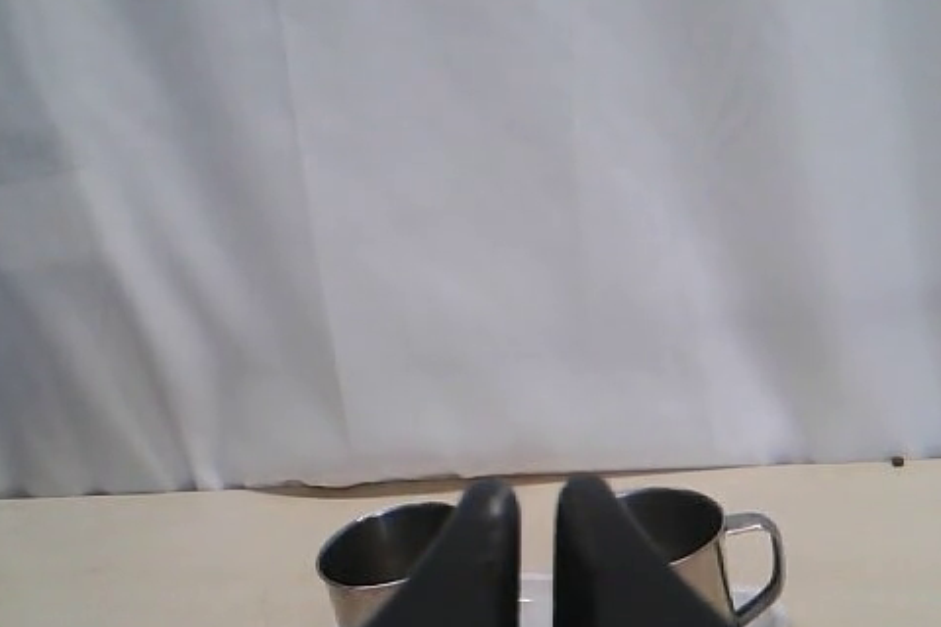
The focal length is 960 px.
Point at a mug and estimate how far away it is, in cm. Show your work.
Pixel: (687, 524)
Endpoints: (659, 487), (777, 596)
Apparent span = √((777 - 659)² + (596 - 487)²) = 161 px
Physical span ≈ 7.9 cm
Distance = focal length × physical span / apparent span = 960 × 7.9 / 161 = 47.1 cm
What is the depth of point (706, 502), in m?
0.494
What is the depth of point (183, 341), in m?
0.796
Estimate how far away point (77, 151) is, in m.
0.758
